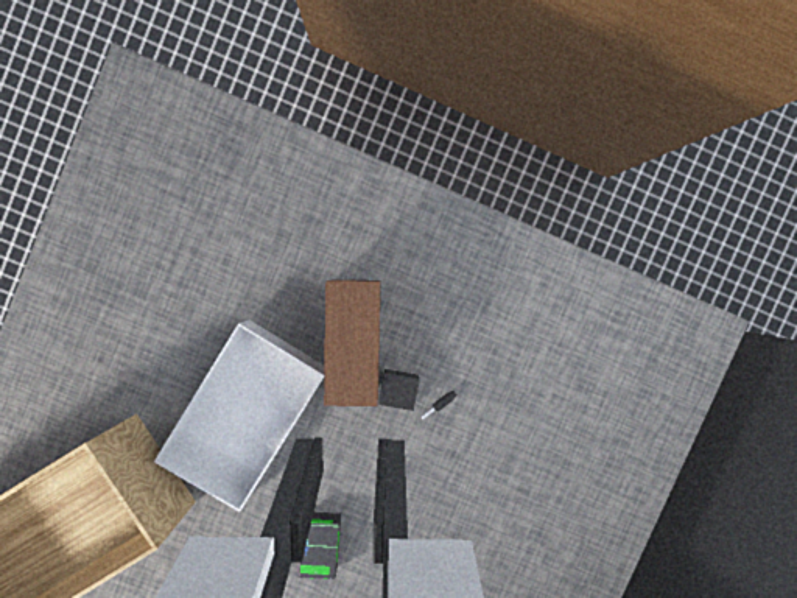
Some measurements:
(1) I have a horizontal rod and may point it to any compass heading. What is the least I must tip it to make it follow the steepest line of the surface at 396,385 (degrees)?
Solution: approximately 1 degree
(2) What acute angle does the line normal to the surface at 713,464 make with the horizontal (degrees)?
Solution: approximately 0 degrees
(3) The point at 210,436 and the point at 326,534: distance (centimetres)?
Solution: approximately 17.1 centimetres
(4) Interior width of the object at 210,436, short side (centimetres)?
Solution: approximately 10.1 centimetres
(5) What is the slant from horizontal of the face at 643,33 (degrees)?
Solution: approximately 90 degrees
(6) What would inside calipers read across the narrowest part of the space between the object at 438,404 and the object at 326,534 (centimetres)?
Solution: approximately 14.7 centimetres
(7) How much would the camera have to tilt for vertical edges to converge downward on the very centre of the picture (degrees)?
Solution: approximately 4 degrees
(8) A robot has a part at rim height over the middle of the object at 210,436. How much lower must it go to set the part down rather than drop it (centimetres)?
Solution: approximately 3.8 centimetres
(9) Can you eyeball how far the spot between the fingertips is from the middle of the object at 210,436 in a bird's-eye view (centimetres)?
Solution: approximately 18.3 centimetres
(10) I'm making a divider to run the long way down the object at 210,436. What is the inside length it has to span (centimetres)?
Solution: approximately 17.0 centimetres
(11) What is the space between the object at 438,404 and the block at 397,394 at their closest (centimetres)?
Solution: approximately 1.5 centimetres
